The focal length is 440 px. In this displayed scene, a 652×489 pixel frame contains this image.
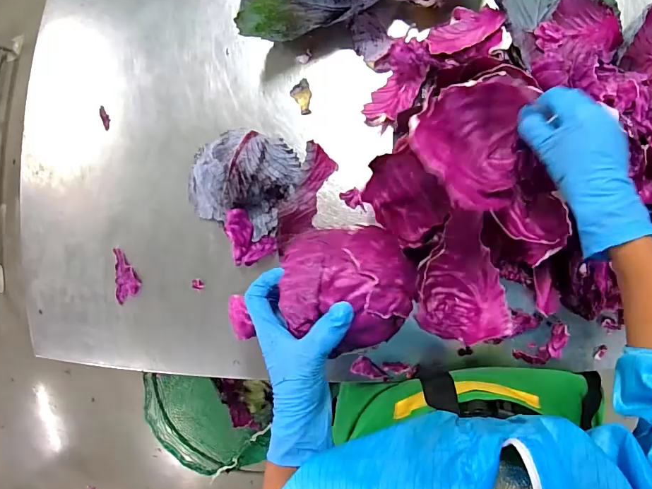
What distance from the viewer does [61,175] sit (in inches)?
22.25

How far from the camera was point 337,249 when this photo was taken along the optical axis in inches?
14.08

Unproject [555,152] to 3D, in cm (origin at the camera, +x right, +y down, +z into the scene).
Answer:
(17.4, -7.4, 29.6)

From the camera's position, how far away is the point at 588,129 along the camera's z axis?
27.2cm

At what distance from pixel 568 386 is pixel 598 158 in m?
0.26

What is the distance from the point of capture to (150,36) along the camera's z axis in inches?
20.60

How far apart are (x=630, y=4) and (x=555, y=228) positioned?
1.046 ft

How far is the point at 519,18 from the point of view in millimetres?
394

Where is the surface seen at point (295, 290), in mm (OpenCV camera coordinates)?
(-25, 38, 358)

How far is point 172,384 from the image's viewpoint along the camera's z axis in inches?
29.50

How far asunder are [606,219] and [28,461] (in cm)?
263.7

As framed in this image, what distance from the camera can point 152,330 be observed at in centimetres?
53.3

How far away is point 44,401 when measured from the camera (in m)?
1.59

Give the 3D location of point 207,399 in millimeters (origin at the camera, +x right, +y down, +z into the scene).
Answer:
(-250, 309, 824)

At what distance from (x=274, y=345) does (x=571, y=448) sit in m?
0.25

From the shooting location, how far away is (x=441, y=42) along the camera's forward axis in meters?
0.41

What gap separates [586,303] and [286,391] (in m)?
0.32
